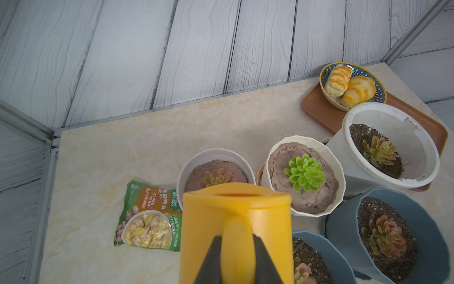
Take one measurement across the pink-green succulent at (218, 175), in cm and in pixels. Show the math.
Real size ≈ 5.0 cm
Endpoints: (203, 179), (231, 173)
Size in the image = √((231 − 203)² + (179 − 173)²) = 29 px
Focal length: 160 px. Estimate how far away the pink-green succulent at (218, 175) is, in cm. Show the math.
Distance = focal length × real size ÷ size in the image = 160 × 5.0 ÷ 29 = 27.6 cm
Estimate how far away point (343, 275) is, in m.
0.23
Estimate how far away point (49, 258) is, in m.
0.31
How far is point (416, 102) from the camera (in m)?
0.54
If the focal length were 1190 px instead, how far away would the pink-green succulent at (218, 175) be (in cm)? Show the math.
Distance = focal length × real size ÷ size in the image = 1190 × 5.0 ÷ 29 = 205.2 cm
